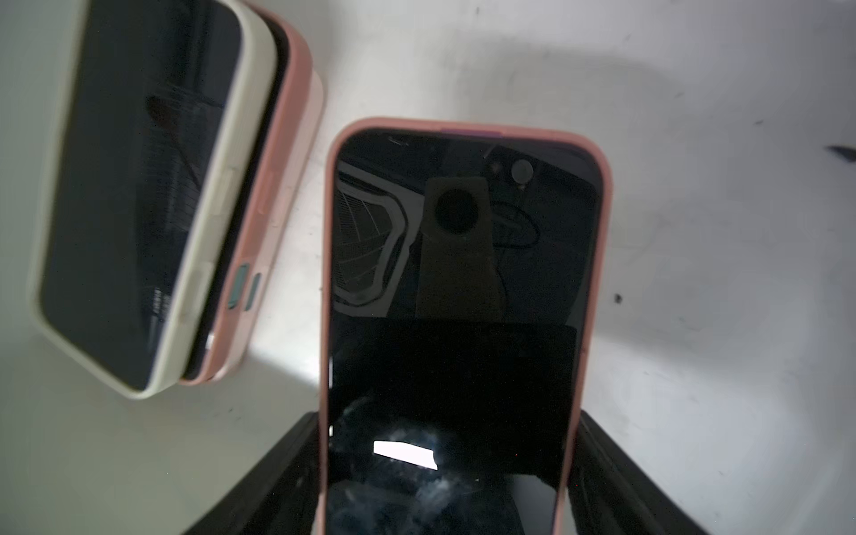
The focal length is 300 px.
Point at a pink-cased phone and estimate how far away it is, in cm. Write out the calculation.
Position in the image: (290, 132)
Opposite edges: (227, 371), (292, 27)
Span in the image = √((292 - 227)² + (371 - 27)²) = 350 px
Real span ≈ 14.1 cm
Depth = focal length × real span / span in the image = 300 × 14.1 / 350 = 12.1 cm
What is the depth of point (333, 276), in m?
0.076
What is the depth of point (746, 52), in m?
0.102
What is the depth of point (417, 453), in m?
0.078
